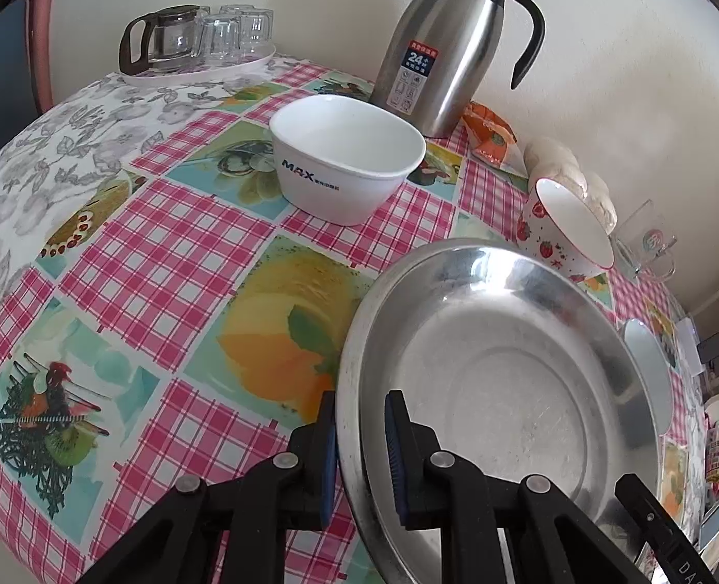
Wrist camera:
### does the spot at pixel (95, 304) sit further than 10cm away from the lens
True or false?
true

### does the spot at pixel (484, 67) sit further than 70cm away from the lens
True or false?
false

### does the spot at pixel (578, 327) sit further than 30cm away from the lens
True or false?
false

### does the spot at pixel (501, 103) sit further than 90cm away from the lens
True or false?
false

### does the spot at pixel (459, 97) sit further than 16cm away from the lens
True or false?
true

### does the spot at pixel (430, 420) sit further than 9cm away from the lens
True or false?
true

